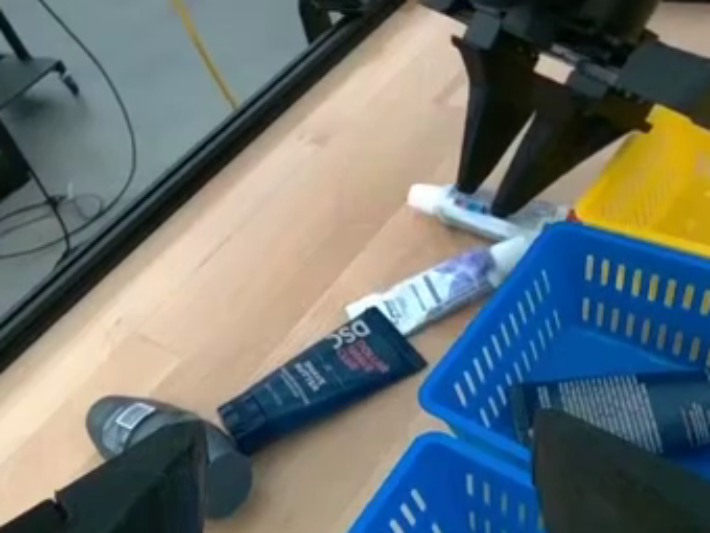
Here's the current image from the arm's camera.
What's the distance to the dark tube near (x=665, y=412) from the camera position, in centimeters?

Its depth is about 27.4 cm.

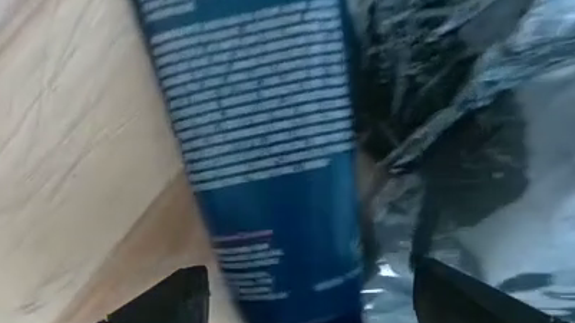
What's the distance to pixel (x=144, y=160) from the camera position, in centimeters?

Its depth is about 10.7 cm.

